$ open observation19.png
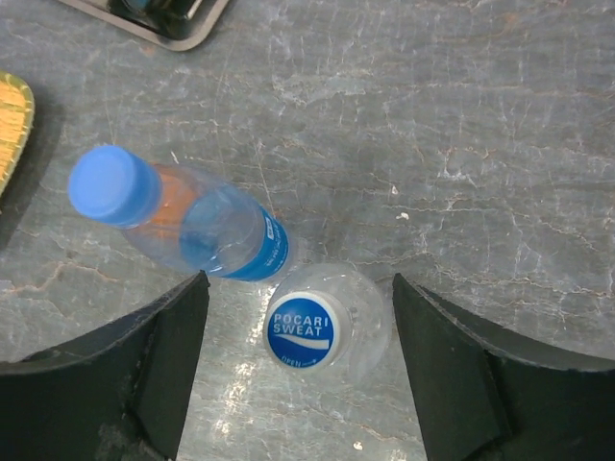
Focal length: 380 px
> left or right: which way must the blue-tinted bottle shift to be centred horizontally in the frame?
right
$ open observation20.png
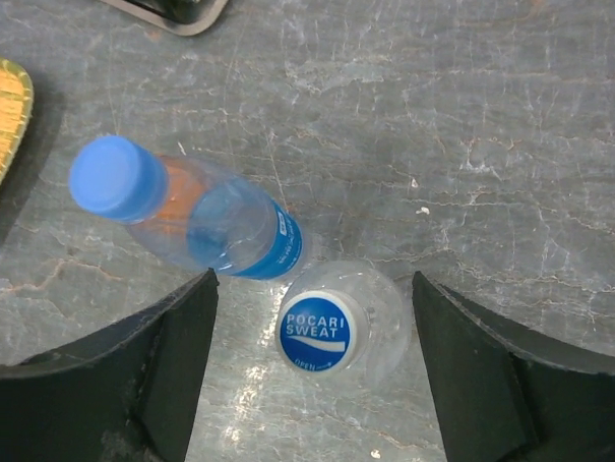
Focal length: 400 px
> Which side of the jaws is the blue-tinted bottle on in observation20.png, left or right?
left
